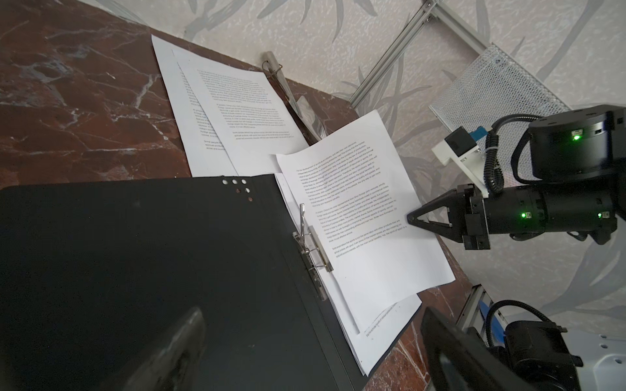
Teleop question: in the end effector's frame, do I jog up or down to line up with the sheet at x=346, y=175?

Down.

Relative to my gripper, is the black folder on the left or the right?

left

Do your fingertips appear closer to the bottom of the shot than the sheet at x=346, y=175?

Yes.

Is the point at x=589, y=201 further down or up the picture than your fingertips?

Up.

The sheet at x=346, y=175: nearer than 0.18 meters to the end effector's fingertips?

No.

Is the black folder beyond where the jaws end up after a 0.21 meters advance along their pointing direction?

No.

